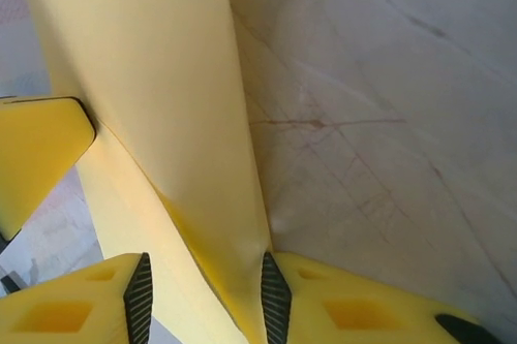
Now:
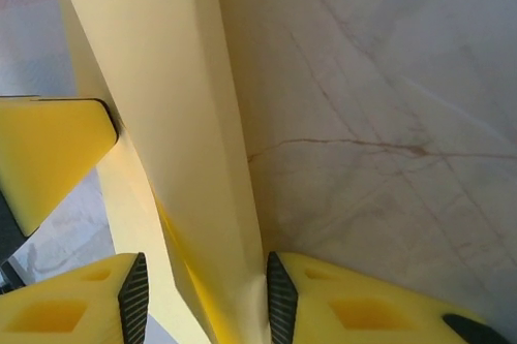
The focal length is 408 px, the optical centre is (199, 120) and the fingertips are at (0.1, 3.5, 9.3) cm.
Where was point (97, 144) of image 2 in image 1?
[75, 142]
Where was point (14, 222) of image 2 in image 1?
out of view
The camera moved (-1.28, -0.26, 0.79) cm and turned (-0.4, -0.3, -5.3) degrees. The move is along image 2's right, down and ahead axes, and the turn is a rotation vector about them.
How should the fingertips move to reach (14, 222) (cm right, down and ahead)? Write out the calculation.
Same point in image 1: out of view, so can't triangulate
Depth by eye ≈ 10.2 cm
Right of the camera = (x − centre x) × depth / focal length = (14 − 199) × 10.2 / 408 = -4.6 cm
Down from the camera = (y − centre y) × depth / focal length = (222 − 120) × 10.2 / 408 = 2.5 cm
Offset = (right, down, depth) − fingertips = (-4.6, 2.5, 10.2) − (0.1, 3.5, 9.3) = (-4.7, -1.0, 0.9) cm
If I closed now, would that point be between the fingertips? maybe
